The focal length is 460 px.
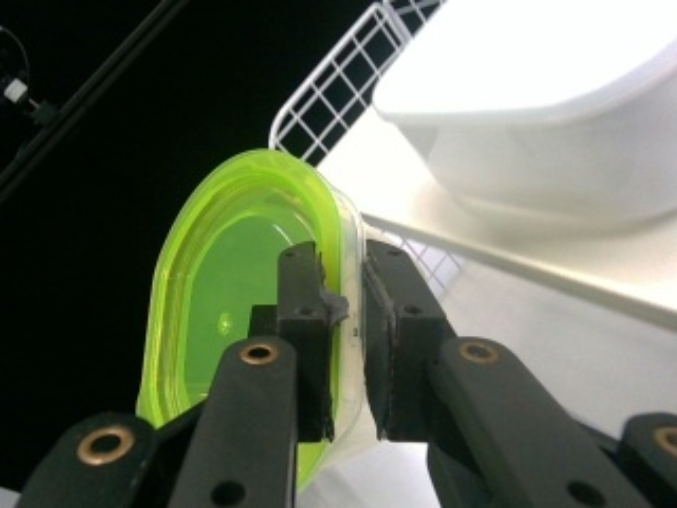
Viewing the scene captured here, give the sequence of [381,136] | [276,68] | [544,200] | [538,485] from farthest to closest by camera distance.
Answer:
1. [276,68]
2. [381,136]
3. [544,200]
4. [538,485]

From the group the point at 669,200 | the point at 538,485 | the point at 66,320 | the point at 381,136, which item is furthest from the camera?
the point at 66,320

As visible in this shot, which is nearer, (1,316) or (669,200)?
(669,200)

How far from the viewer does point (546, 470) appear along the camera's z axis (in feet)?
0.169

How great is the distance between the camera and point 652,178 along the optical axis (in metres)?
0.147

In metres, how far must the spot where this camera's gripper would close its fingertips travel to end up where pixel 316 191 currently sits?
0.042

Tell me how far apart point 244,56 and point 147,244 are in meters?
0.524

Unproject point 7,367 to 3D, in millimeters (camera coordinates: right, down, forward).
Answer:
(-774, 265, 1006)

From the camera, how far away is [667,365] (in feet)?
1.007

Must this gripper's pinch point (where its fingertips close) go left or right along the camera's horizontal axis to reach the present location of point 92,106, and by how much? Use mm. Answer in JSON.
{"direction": "left", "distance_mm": 545}

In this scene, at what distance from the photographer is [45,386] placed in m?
1.055

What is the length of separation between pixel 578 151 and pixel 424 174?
0.123 m

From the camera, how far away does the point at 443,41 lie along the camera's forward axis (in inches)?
7.90

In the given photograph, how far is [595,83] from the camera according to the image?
0.416 feet

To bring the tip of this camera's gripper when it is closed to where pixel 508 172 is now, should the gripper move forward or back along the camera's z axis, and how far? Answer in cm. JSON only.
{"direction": "forward", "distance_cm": 6.2}

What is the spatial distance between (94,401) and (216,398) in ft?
4.171

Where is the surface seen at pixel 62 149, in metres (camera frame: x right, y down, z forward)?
(-0.609, -0.231, 0.961)

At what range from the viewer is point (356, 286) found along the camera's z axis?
11.3cm

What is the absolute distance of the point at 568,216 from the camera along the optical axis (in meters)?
0.178

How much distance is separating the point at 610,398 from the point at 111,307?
1.067 m

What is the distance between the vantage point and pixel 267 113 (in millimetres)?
1185

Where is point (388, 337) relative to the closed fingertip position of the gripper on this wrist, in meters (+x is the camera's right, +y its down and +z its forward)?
(0.009, 0.008, -0.031)

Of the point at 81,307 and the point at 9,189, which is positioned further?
the point at 81,307

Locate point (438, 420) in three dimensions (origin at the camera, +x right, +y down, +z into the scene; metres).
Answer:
(0.016, 0.027, 0.075)

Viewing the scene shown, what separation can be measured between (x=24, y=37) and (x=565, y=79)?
3.615 feet

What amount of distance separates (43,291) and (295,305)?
3.748ft

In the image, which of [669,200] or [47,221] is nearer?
[669,200]
